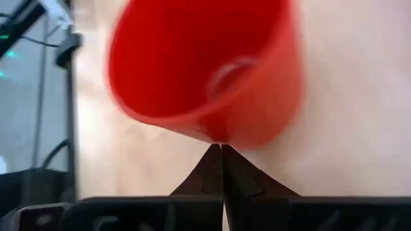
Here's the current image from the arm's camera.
How far from the camera would you say the outer wall at x=225, y=139 is, in mm?

The outer wall at x=225, y=139 lies at roughly 117mm from the camera.

Farther one, pixel x=391, y=116 or pixel x=134, y=158?

Of pixel x=391, y=116 and pixel x=134, y=158, the one with the larger depth is pixel x=134, y=158.

Based on this photo, what's the distance between the outer wall at x=225, y=139 and pixel x=231, y=48, in mm?

The direct distance between the outer wall at x=225, y=139 and pixel x=231, y=48 works out to 75mm.

